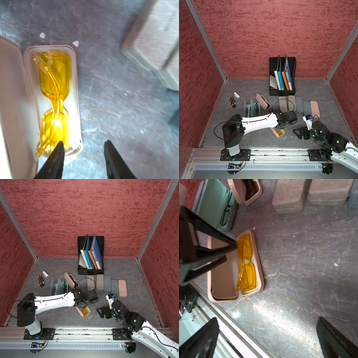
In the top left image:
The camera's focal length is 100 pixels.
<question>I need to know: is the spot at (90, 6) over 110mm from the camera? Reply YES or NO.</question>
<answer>YES.</answer>
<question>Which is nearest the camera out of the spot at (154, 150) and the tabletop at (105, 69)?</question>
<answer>I'd say the tabletop at (105, 69).</answer>
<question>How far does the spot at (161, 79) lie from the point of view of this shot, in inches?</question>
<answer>8.2in from the camera.</answer>
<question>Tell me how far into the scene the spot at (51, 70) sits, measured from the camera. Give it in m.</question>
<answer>Depth: 0.146m.</answer>
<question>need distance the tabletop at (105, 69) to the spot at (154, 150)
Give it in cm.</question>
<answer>The distance is about 22.6cm.</answer>
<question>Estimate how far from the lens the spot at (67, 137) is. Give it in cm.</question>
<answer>Depth: 17.3cm.</answer>
